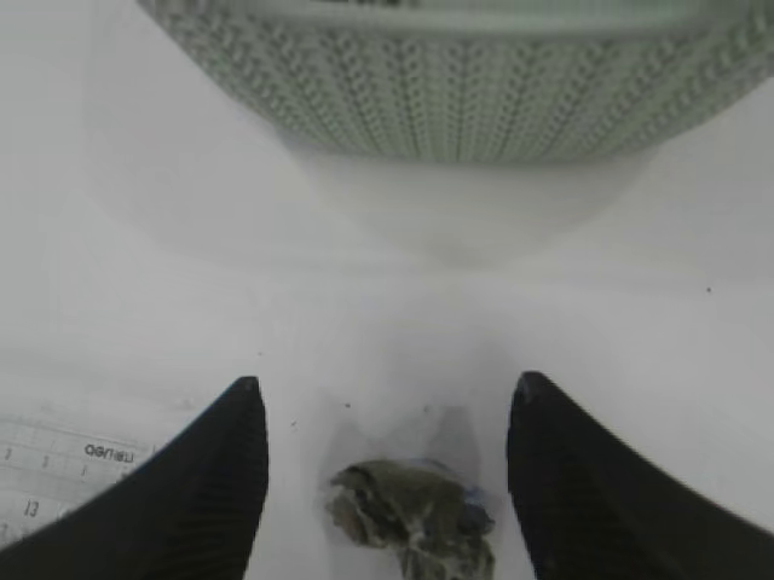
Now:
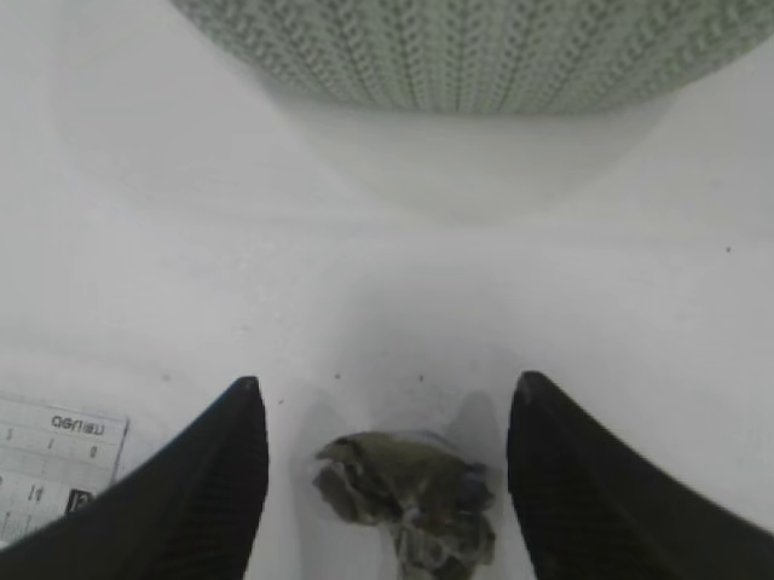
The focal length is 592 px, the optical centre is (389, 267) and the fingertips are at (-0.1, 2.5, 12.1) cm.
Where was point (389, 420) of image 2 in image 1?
[396, 449]
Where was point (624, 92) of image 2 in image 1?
[623, 135]
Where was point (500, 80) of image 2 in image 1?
[500, 122]
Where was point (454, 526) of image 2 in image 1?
[456, 548]
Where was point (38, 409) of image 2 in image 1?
[72, 437]
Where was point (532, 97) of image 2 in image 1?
[532, 140]
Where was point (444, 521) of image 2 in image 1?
[447, 543]
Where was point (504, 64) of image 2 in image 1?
[505, 107]
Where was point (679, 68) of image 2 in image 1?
[677, 111]
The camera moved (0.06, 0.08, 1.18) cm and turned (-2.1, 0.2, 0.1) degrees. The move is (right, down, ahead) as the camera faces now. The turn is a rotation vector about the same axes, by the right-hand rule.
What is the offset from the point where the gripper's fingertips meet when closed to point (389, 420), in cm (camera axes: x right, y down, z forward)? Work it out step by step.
Same point in image 1: (396, 449)
Lens distortion: small
Corrected for the turn = (396, 449) rotated by (2.1, -0.2, -0.1) degrees = (394, 425)
Parallax in x = 394 - 389 = 5 px, too small to triangulate
Estimated depth ≈ 13.7 cm
Right of the camera = (x - centre x) × depth / focal length = (389 - 389) × 13.7 / 592 = 0.0 cm
Down from the camera = (y - centre y) × depth / focal length = (420 - 267) × 13.7 / 592 = 3.5 cm
Offset = (right, down, depth) - fingertips = (0.0, 3.5, 13.7) - (-0.1, 2.5, 12.1) = (0.1, 1.0, 1.6) cm
Between the fingers? maybe
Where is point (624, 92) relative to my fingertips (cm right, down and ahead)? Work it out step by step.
Same point in image 1: (623, 135)
Lens distortion: small
Corrected for the turn = (623, 135) rotated by (2.1, -0.2, -0.1) degrees = (622, 112)
Parallax in y = 112 - 92 = 20 px
Pixels from centre = 112 - 267 = -155 px
Depth = (focal length × move down - pixels from centre × move ahead) / parallax = (592 × 0.08 - (-155) × 1.18) / 20 = (47.36 - (-182.9)) / 20 = 230.26 / 20 = 11.5 cm
Right of the camera = (x - centre x) × depth / focal length = (624 - 389) × 11.5 / 592 = 4.6 cm
Down from the camera = (y - centre y) × depth / focal length = (92 - 267) × 11.5 / 592 = -3.4 cm
Offset = (right, down, depth) - fingertips = (4.6, -3.4, 11.5) - (-0.1, 2.5, 12.1) = (4.7, -5.9, -0.6) cm
Between the fingers? no
